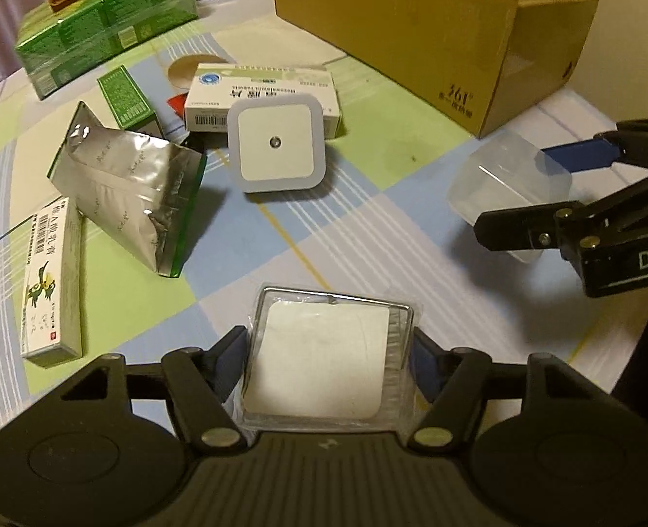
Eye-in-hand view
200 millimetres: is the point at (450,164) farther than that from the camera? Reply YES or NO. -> YES
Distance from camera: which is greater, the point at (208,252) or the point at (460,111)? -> The point at (460,111), it's more distant.
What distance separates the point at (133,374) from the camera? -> It's 86 millimetres away.
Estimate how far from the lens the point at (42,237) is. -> It's roughly 203 millimetres from the lens.
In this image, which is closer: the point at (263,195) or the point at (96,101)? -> The point at (263,195) is nearer the lens.
